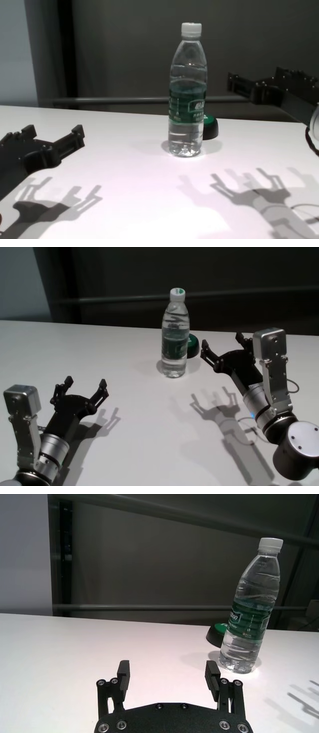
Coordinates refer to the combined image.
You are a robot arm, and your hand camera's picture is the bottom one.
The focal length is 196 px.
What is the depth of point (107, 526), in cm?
75.7
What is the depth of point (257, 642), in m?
0.303
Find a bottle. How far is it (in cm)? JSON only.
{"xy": [252, 614], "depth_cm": 29.1}
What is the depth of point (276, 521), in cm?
106.7
